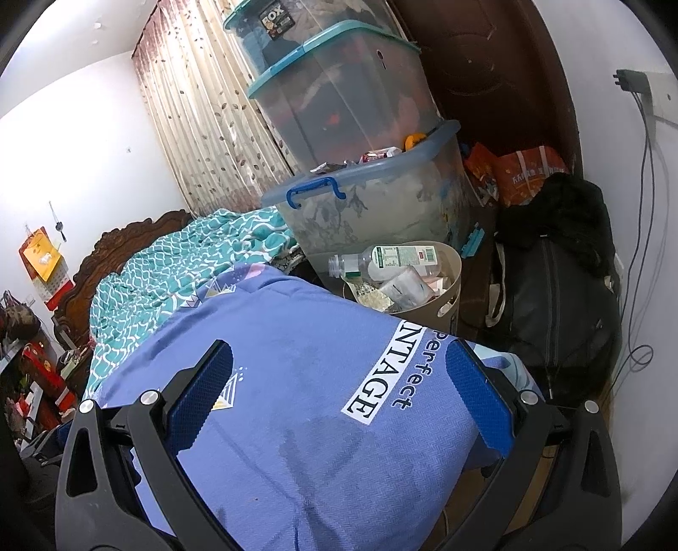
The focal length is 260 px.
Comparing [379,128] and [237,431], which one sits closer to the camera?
[237,431]

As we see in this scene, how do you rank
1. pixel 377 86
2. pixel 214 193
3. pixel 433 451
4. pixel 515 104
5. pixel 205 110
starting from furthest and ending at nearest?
pixel 214 193
pixel 205 110
pixel 515 104
pixel 377 86
pixel 433 451

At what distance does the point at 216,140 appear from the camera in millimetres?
1554

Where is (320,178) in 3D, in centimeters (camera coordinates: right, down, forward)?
(-3.8, -19.5, 51.3)

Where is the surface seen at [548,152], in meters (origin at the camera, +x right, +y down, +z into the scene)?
(0.843, -0.489, 0.714)

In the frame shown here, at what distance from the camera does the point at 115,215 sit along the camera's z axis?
5.690 ft

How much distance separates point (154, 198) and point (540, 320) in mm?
2891

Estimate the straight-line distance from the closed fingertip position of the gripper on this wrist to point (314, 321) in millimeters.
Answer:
270

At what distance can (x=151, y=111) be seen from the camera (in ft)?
5.880

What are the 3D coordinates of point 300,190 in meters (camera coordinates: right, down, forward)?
(-0.085, -0.185, 0.558)

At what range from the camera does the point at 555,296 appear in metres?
0.470

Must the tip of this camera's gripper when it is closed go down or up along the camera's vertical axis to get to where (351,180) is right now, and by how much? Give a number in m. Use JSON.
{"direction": "up", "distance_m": 0.219}

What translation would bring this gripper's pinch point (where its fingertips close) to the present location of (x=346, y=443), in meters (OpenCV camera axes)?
(0.006, 0.122, 0.080)

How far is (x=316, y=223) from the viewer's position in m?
0.640

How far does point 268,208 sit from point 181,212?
67.76 inches

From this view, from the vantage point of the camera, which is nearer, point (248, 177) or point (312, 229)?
point (312, 229)

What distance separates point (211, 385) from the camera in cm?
8.9

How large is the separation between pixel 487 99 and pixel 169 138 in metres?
2.572

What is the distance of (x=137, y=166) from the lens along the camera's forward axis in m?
1.857

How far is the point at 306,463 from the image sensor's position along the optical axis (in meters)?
0.201

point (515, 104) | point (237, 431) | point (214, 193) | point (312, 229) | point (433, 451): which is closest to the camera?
point (433, 451)

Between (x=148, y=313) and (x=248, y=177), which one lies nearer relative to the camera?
(x=148, y=313)

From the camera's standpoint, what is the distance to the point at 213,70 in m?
1.188

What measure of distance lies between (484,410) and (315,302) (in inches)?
14.88

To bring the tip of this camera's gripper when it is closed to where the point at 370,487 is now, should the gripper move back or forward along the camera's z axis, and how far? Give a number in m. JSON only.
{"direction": "forward", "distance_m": 0.032}

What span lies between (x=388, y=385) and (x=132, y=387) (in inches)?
22.85

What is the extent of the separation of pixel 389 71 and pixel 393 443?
0.642 m
